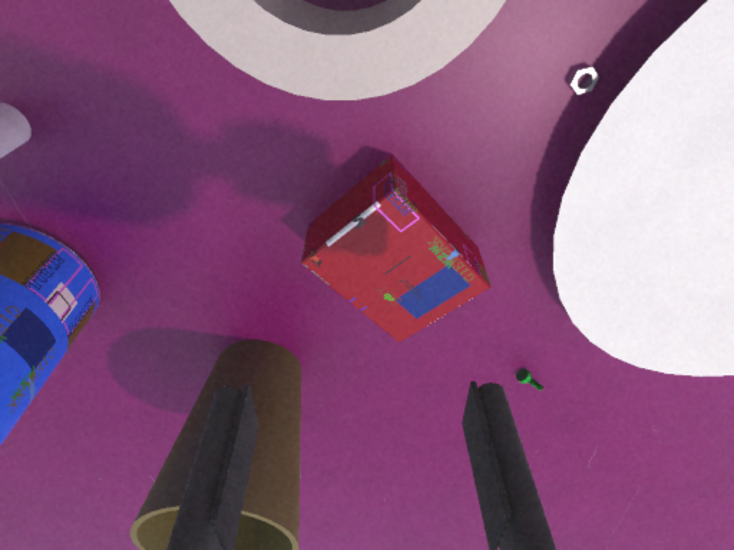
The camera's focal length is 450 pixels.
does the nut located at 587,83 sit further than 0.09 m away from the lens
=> yes
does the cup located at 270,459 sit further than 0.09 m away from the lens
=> yes
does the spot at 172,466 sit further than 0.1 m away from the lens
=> yes
